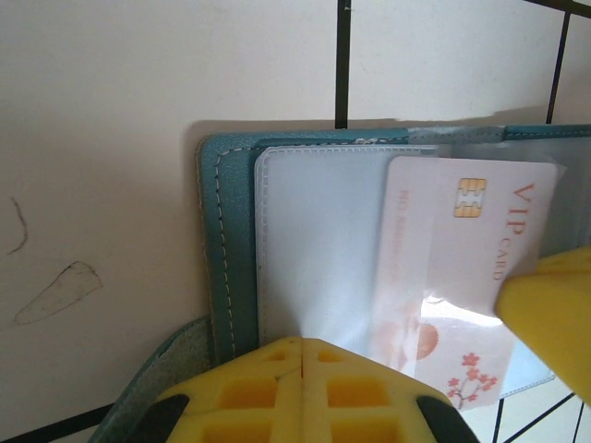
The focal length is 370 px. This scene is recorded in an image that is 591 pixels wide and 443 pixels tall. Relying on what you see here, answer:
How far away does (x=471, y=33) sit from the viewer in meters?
0.108

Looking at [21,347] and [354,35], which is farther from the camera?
[354,35]

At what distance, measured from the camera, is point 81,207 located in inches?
2.65

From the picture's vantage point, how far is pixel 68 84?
0.062 meters

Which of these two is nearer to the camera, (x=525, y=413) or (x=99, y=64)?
(x=99, y=64)

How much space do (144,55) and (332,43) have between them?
4.3 centimetres

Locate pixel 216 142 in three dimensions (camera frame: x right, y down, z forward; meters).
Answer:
(-0.016, -0.016, 0.074)

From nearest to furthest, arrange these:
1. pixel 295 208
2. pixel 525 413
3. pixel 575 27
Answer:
pixel 295 208
pixel 575 27
pixel 525 413

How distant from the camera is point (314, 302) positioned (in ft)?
0.308

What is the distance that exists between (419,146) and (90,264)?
8.4 centimetres

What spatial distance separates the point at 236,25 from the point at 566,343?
0.115 metres

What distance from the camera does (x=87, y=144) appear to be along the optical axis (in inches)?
2.58

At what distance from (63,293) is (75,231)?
12 millimetres

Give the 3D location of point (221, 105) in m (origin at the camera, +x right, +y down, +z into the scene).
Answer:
(-0.015, -0.025, 0.076)

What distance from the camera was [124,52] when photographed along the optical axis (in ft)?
0.214

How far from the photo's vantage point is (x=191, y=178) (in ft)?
0.251

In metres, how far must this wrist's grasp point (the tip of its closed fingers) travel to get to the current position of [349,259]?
0.028

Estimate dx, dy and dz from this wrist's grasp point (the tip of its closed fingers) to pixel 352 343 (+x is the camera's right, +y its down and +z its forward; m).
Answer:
(0.015, 0.000, 0.009)

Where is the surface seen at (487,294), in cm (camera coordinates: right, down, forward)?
(6.1, 2.3, 11.5)

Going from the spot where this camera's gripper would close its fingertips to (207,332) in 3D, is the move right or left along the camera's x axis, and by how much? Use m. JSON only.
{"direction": "left", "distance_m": 0.021}

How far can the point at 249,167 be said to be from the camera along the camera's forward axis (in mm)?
78

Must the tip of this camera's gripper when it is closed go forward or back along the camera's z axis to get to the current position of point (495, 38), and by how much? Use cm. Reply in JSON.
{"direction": "forward", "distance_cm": 2.0}

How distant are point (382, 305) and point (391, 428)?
0.160ft

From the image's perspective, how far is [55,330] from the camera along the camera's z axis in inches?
2.75

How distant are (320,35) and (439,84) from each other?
43mm

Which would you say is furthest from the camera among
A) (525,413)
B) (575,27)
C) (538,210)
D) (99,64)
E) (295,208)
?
(525,413)

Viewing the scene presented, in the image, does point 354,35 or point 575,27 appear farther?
point 575,27
